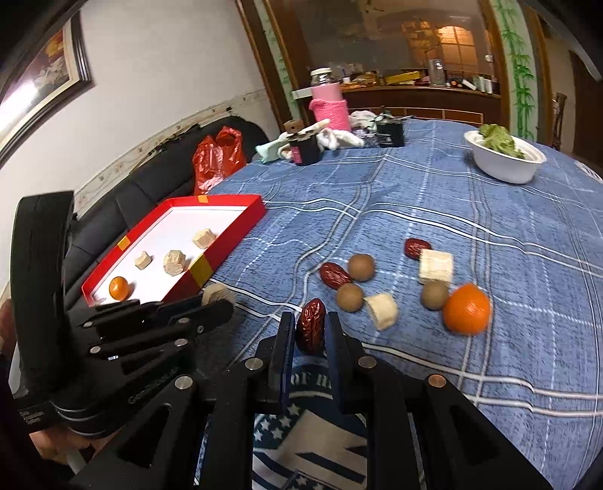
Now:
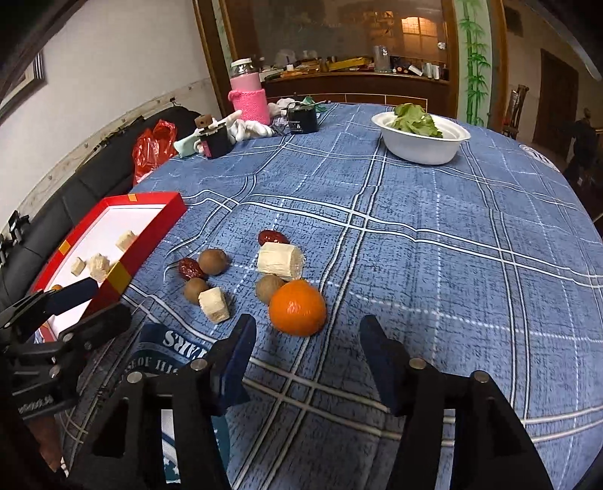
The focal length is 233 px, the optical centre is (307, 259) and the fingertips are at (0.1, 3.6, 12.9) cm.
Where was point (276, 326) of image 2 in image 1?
[450, 328]
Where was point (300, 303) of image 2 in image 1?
[477, 306]
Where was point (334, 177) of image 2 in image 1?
[444, 192]
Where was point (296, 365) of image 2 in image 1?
[464, 363]
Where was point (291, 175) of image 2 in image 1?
[409, 187]
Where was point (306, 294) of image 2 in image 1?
[481, 297]
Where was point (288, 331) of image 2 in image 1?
[463, 332]
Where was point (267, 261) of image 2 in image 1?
[429, 267]
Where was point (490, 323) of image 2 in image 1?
[581, 320]
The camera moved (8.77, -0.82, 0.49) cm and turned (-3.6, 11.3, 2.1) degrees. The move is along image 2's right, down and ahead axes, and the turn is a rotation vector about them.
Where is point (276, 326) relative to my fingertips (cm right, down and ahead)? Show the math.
In image 1: (450, 328)
Lens distortion: too large to triangulate
Depth by eye ≈ 13.7 cm
Right of the camera ≈ -1.9 cm
Down from the camera ≈ 4.1 cm
From the fingertips = (right, down, depth) - fingertips = (-1.9, 4.1, 13.7) - (0.1, 3.6, 12.9) = (-2.0, 0.5, 0.8) cm
Between the fingers? maybe
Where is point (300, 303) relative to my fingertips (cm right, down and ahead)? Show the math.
In image 1: (477, 306)
Lens distortion: too large to triangulate
Depth by eye ≈ 13.0 cm
Right of the camera = (x - centre x) × depth / focal length = (300 - 307) × 13.0 / 233 = -0.4 cm
Down from the camera = (y - centre y) × depth / focal length = (303 - 259) × 13.0 / 233 = 2.5 cm
From the fingertips = (right, down, depth) - fingertips = (-0.4, 2.5, 13.0) - (0.1, 3.6, 12.9) = (-0.5, -1.1, 0.1) cm
Between the fingers? maybe
